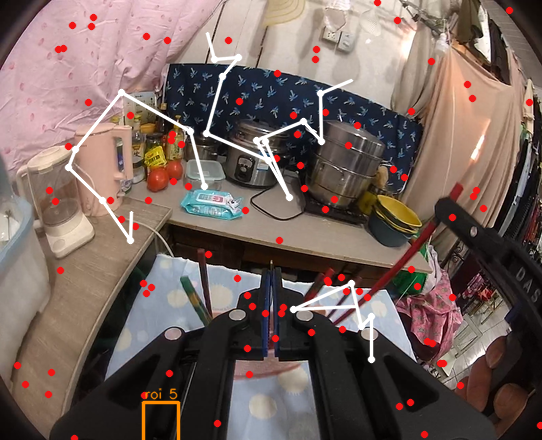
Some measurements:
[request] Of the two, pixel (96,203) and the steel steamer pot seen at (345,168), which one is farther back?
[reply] steel steamer pot seen at (345,168)
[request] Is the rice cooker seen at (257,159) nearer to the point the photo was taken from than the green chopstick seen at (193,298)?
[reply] No
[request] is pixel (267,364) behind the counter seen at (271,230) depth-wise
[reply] No
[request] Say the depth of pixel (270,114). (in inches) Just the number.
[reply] 38
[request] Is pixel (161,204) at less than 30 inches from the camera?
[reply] Yes
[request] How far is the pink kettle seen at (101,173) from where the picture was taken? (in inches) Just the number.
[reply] 16
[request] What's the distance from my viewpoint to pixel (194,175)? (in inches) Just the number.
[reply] 28
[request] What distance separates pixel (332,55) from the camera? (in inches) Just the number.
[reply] 33
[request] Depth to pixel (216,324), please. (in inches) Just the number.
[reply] 3
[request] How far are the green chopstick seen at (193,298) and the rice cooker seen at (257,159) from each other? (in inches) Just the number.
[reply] 27
